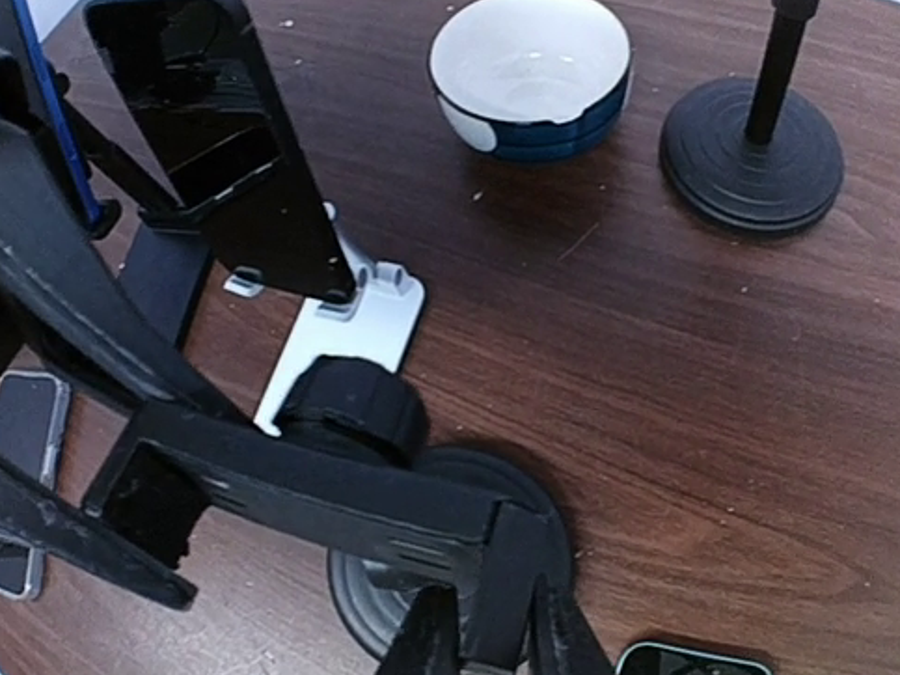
How far does the phone stand at (x=750, y=151) sit to either side of the jaws?
Answer:
5.8 inches right
What's the approach distance from the fingertips to the phone stand at (x=750, y=151)?
Answer:
10.6 inches
